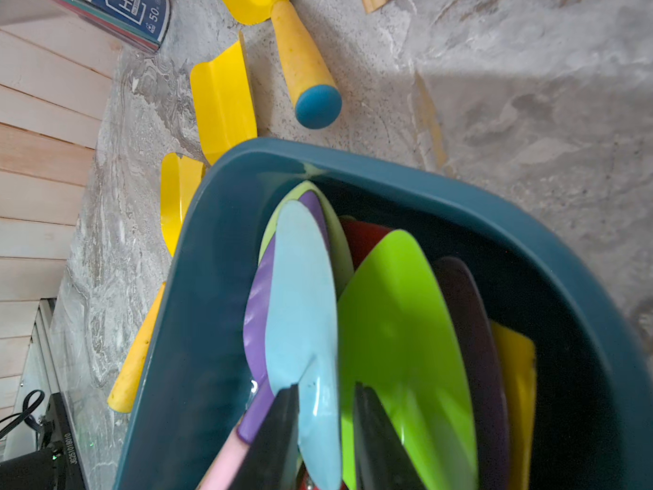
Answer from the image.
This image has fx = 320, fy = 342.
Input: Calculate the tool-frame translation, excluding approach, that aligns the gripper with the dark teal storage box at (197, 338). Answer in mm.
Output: Left 70 millimeters / down 38 millimeters.
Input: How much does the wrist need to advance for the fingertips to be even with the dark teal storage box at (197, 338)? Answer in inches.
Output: 2.4 inches.
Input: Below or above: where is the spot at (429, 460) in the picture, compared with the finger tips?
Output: Below.
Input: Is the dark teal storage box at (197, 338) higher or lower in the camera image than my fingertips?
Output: Higher.
